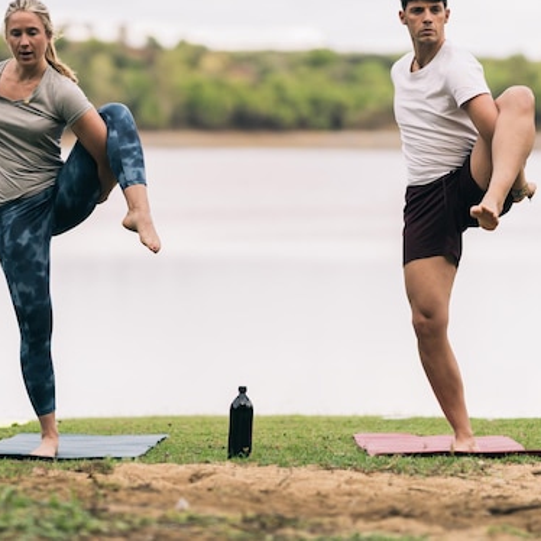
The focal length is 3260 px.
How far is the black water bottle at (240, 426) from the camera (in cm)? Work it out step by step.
Edges: (242, 385), (238, 457)
True span ~ 39.0 cm
Span in pixels = sqrt((242 - 238)**2 + (457 - 385)**2) = 72 px
Distance from the camera = focal length * true span / span in pixels = 3260 * 39.0 / 72 = 1765.8 cm
